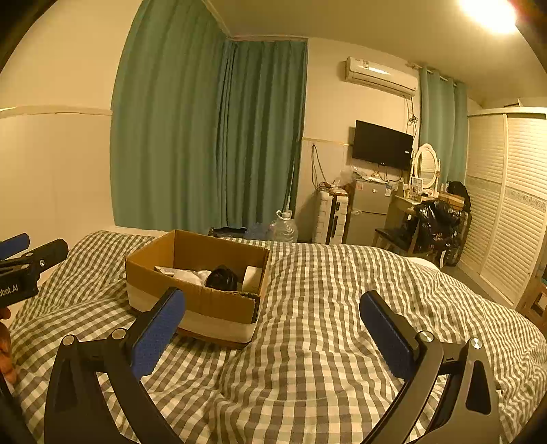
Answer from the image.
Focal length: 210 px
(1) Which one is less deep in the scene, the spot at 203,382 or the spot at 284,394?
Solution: the spot at 284,394
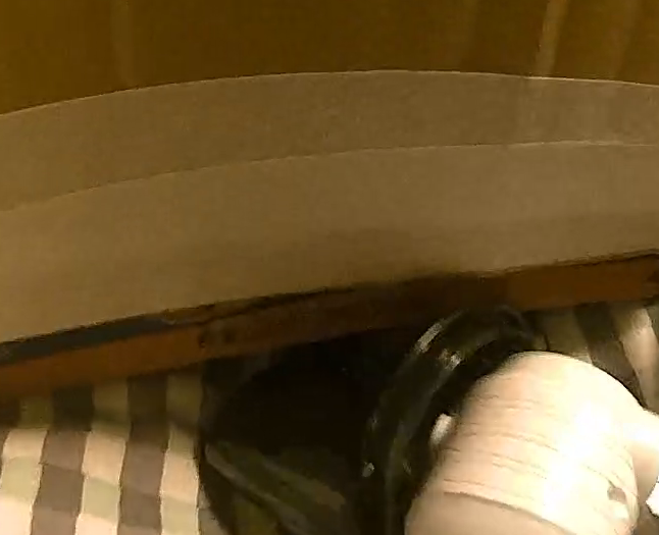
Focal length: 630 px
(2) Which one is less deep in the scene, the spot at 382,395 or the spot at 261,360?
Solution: the spot at 382,395
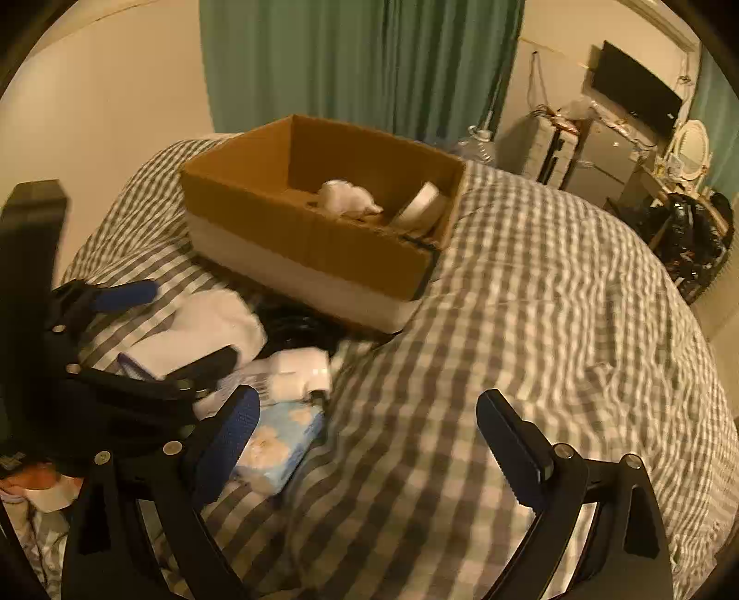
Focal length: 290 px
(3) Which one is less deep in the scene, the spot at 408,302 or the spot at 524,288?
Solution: the spot at 408,302
